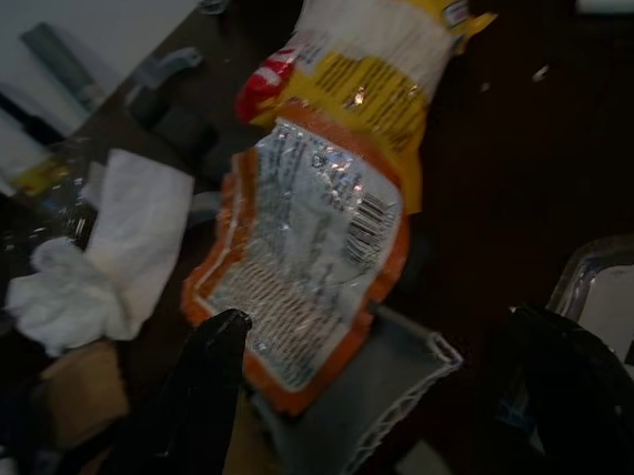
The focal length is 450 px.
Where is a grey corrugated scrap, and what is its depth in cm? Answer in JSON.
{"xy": [363, 410], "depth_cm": 11.6}
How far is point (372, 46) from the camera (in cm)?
15.9
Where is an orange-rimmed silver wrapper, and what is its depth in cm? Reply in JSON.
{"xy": [309, 253], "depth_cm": 13.4}
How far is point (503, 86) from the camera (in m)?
0.167
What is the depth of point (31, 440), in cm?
15.7
